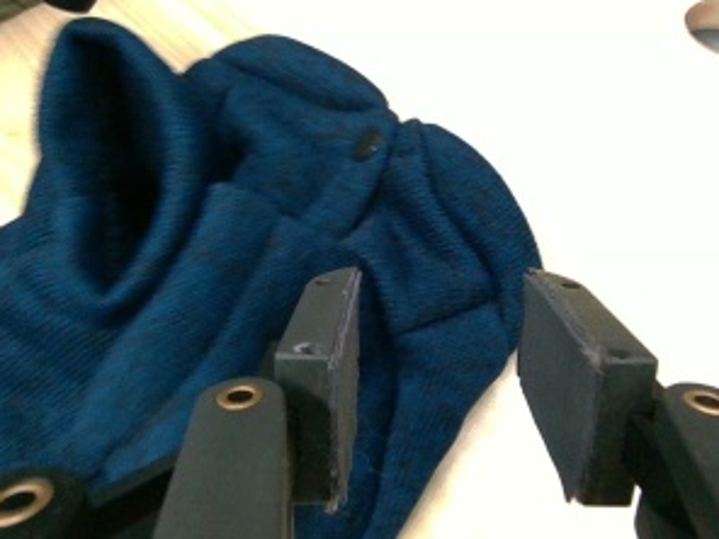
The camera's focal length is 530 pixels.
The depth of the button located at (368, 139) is 173 millimetres.
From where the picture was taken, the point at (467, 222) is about 161 millimetres away.
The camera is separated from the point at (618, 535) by 149 millimetres.
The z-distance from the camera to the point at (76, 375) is 146 millimetres.
